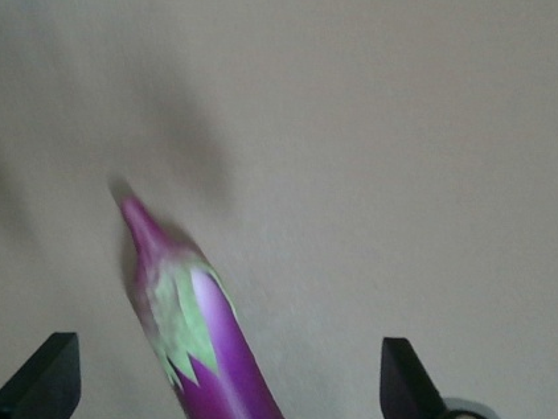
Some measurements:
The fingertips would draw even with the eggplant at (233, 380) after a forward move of 0.043 m.
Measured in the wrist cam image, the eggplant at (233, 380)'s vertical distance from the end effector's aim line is 0.026 m down.
